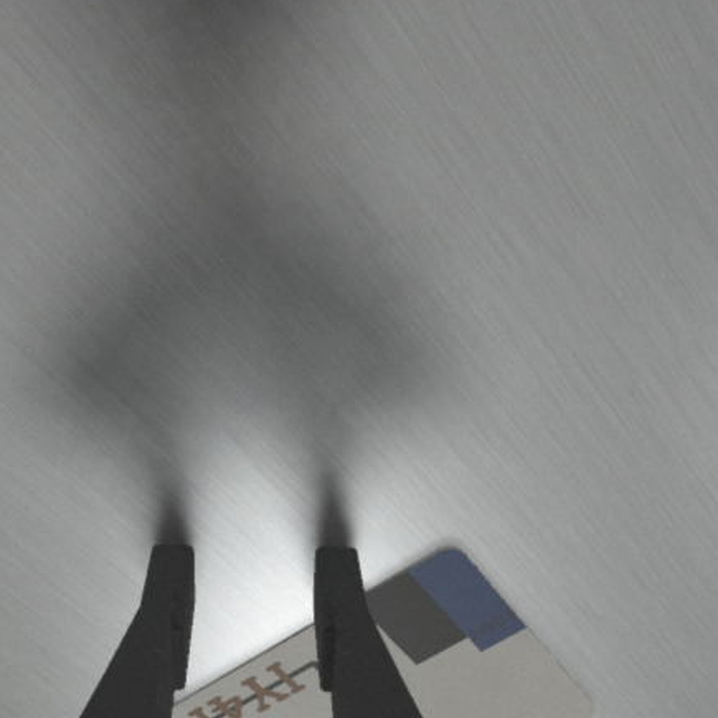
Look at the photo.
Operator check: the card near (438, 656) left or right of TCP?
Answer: Right.
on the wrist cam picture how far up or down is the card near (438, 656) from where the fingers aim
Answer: 2.0cm down.
